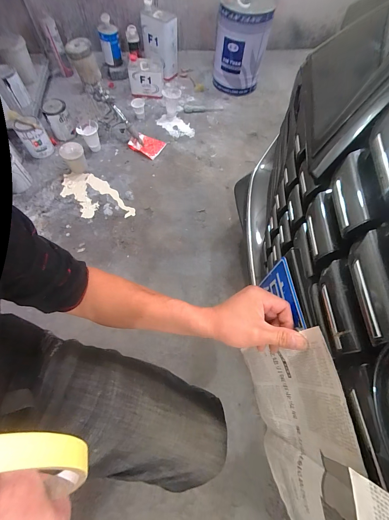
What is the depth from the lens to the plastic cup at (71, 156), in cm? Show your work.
Edges: (75, 141), (75, 173)
Physical span across the view ≈ 13.7 cm
Apparent span = 173 - 141 = 32 px
Focal length ≈ 240 px
Distance from the camera = focal length * physical span / apparent span = 240 * 13.7 / 32 = 102.8 cm
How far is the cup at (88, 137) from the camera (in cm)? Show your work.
Edges: (78, 125), (99, 151)
Physical span across the view ≈ 15.4 cm
Apparent span = sqrt((99 - 78)^2 + (151 - 125)^2) = 33 px
Distance from the camera = focal length * physical span / apparent span = 240 * 15.4 / 33 = 112.0 cm
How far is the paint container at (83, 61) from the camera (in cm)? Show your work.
Edges: (75, 38), (90, 85)
Physical span across the view ≈ 19.4 cm
Apparent span = sqrt((90 - 75)^2 + (85 - 38)^2) = 49 px
Distance from the camera = focal length * physical span / apparent span = 240 * 19.4 / 49 = 95.0 cm
